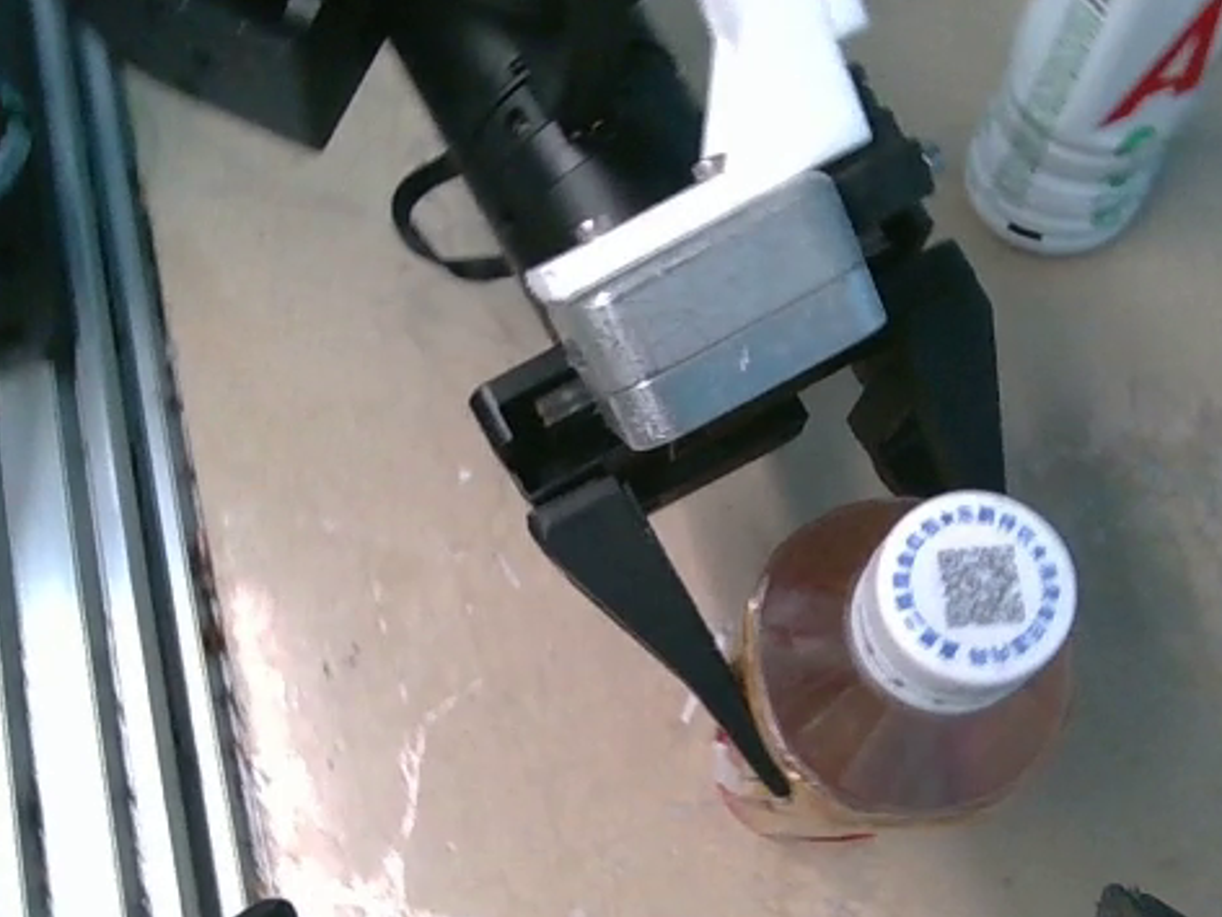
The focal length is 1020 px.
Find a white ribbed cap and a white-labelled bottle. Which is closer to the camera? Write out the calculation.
White ribbed cap: at (964, 597), depth ~ 14.5 cm
White-labelled bottle: at (1109, 63), depth ~ 29.7 cm
Depths: 14.5 < 29.7
Answer: white ribbed cap
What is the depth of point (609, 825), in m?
0.321
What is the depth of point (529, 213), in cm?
21.7
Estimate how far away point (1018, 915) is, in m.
0.313
